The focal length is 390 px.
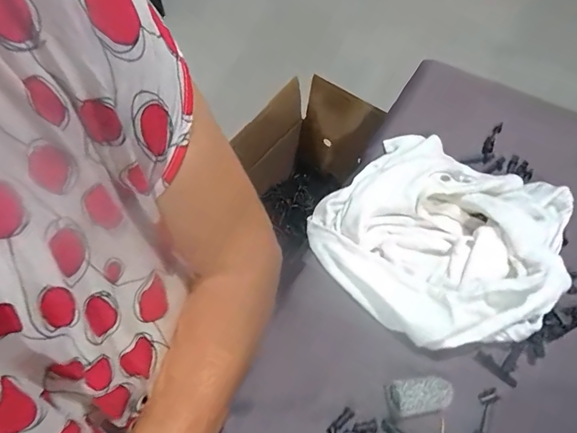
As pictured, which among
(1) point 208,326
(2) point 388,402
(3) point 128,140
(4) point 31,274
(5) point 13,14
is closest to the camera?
(5) point 13,14

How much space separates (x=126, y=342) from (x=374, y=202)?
0.231 metres

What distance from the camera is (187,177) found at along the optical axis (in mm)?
247

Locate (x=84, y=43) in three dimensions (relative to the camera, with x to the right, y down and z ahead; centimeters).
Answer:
(-8.4, -7.1, 16.4)

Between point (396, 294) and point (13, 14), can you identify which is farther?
point (396, 294)

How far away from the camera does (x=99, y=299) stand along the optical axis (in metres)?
0.198

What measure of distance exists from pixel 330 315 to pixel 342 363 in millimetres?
39

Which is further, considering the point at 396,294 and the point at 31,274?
the point at 396,294

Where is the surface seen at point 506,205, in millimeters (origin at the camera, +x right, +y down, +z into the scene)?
(182, -9, 325)

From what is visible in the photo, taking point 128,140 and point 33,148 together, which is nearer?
point 33,148

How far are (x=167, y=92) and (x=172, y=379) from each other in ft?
0.572

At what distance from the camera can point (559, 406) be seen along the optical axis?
0.295 meters

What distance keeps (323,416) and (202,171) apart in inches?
7.83

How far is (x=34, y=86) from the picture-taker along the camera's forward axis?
156mm

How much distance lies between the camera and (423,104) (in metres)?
0.545

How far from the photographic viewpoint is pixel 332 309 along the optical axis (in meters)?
0.327

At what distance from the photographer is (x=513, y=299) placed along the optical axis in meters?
0.296

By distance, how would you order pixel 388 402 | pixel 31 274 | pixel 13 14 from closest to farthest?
pixel 13 14 < pixel 31 274 < pixel 388 402

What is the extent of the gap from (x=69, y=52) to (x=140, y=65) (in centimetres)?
3.0

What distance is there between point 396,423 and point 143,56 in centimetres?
29.0

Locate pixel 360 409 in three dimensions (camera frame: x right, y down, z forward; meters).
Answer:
(0.055, 0.145, 0.292)

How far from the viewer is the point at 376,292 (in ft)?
1.064

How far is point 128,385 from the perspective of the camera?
22.9 centimetres
